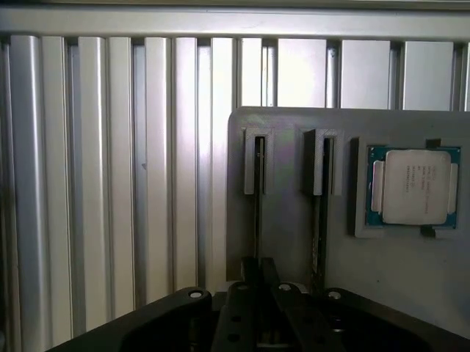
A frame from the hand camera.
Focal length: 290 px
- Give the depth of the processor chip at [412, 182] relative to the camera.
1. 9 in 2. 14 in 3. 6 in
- 3.
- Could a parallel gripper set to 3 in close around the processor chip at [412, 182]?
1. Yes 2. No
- 1.
